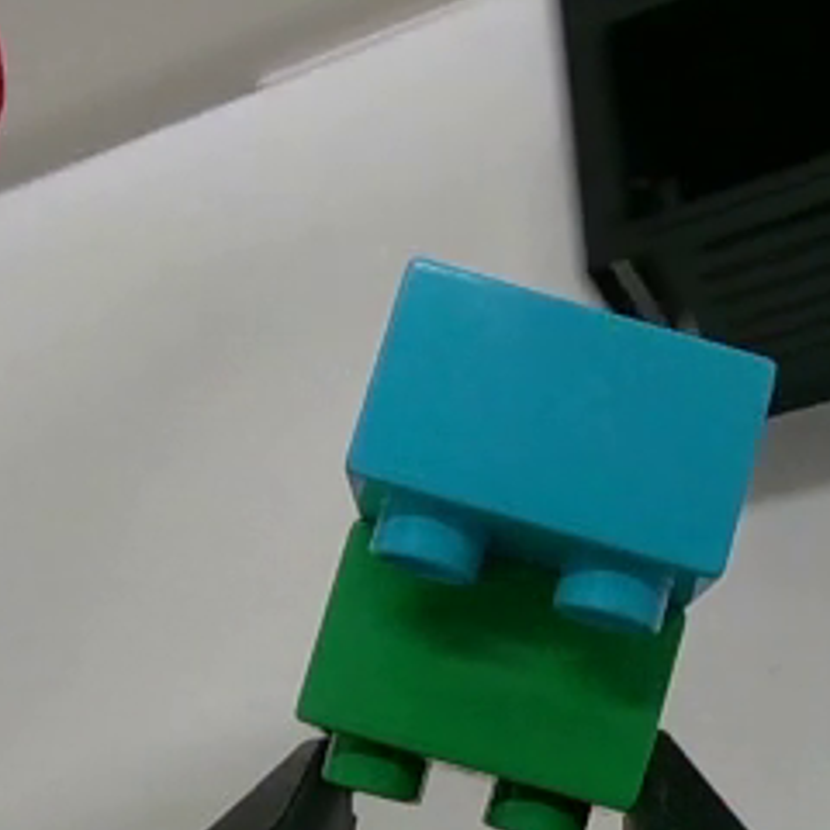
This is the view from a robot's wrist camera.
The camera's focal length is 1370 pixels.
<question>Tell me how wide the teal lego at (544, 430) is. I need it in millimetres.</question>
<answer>22 mm</answer>
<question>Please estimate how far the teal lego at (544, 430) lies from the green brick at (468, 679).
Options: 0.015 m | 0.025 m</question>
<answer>0.025 m</answer>
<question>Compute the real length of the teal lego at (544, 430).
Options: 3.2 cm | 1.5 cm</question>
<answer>3.2 cm</answer>
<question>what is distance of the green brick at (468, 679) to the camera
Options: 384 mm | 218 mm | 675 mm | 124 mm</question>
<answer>124 mm</answer>
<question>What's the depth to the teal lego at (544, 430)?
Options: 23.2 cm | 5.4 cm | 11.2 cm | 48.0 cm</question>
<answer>11.2 cm</answer>
